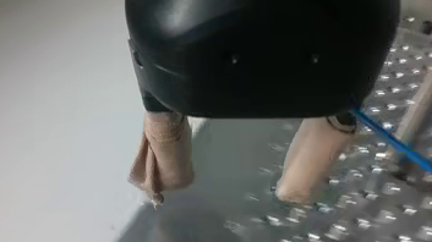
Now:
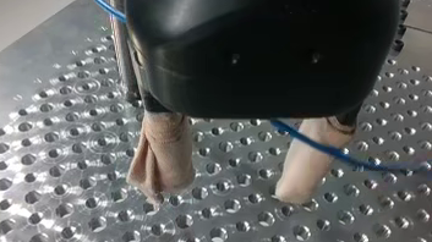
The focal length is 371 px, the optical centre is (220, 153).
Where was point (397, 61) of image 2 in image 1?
out of view
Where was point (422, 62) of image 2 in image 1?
out of view
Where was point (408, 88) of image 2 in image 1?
out of view
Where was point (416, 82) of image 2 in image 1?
out of view
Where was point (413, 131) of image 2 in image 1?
out of view
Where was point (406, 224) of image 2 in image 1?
out of view
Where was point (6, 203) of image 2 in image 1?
out of view
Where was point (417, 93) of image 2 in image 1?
out of view
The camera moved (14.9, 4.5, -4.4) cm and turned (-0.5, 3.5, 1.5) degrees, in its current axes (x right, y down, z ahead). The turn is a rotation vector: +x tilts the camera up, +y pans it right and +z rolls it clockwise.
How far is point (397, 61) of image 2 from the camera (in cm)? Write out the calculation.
Match in image 1: out of view, so can't triangulate
Estimated depth: about 31.3 cm
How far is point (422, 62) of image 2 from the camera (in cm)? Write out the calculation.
Match in image 1: out of view, so can't triangulate
Estimated depth: about 31.5 cm
